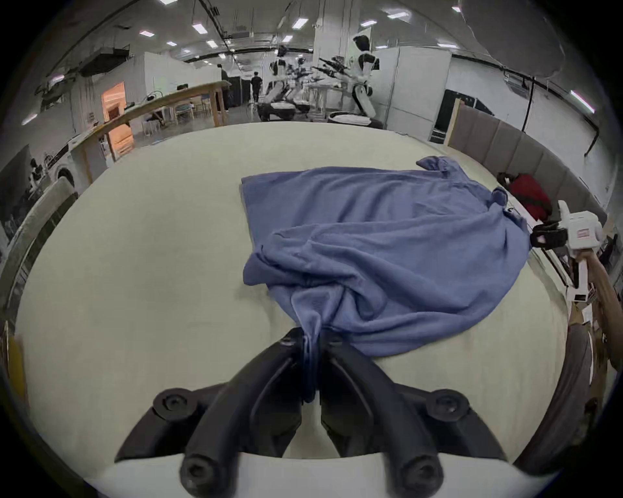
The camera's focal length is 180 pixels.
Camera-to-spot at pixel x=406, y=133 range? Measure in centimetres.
The estimated depth of the spot at pixel x=406, y=133 from the camera is 234.9 centimetres.
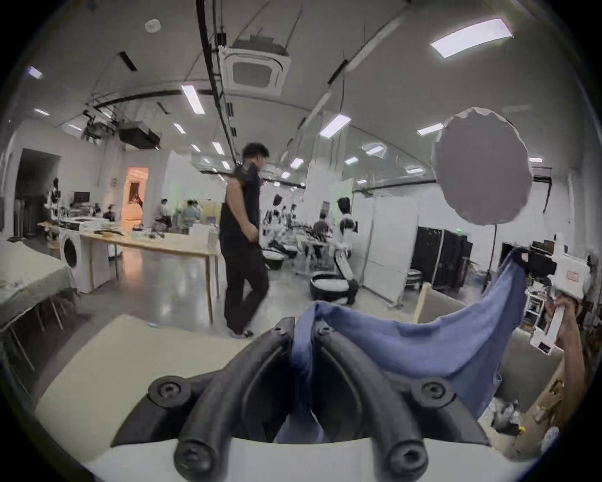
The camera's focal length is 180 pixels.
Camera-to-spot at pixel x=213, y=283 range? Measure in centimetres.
The estimated depth of the spot at pixel x=213, y=283 from the camera is 254.8 centimetres.
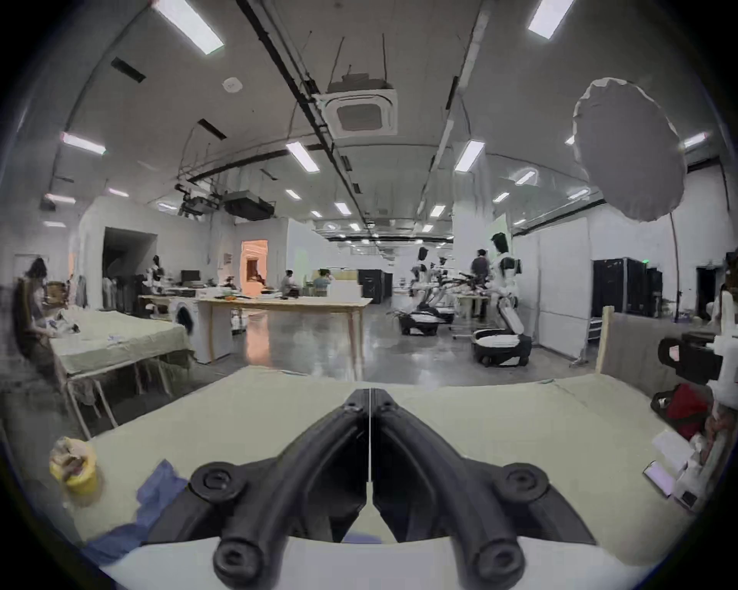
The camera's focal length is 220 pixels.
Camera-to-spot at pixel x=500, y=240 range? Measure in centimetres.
The estimated depth of the spot at pixel x=500, y=240 from the camera is 221.5 centimetres.
